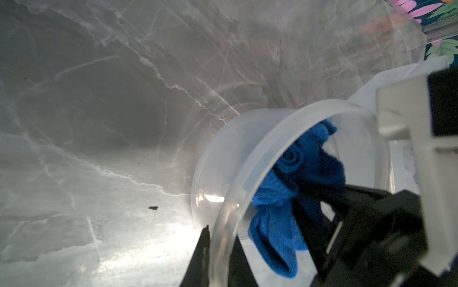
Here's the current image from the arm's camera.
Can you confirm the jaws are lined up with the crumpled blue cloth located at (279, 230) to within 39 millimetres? no
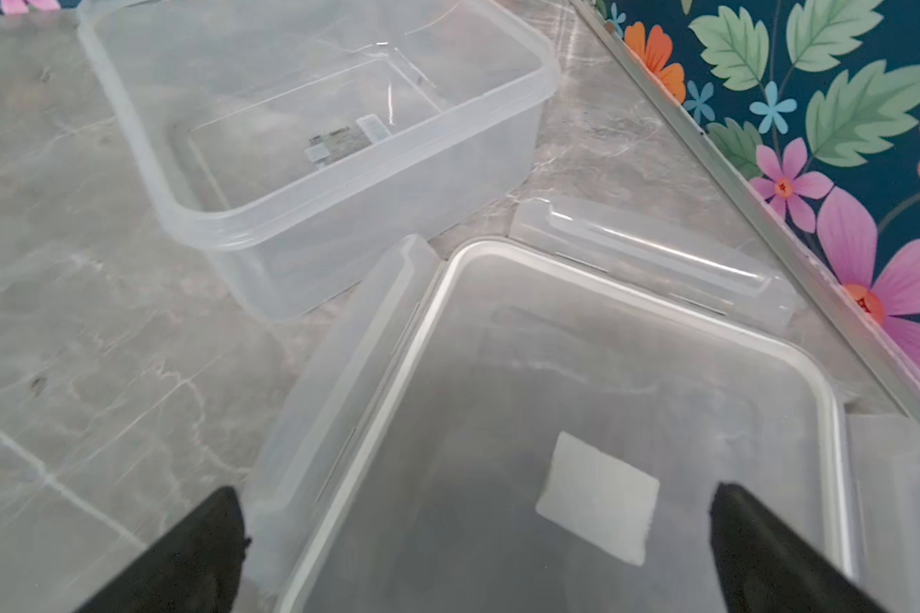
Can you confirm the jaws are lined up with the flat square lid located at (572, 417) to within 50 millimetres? no
